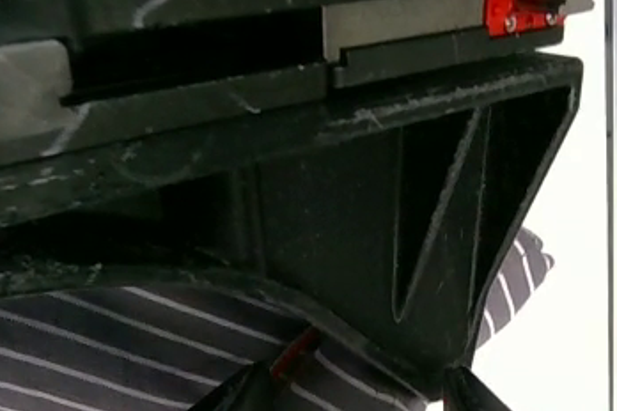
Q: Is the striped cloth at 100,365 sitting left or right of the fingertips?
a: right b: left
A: b
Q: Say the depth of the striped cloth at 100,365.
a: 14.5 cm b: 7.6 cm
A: a
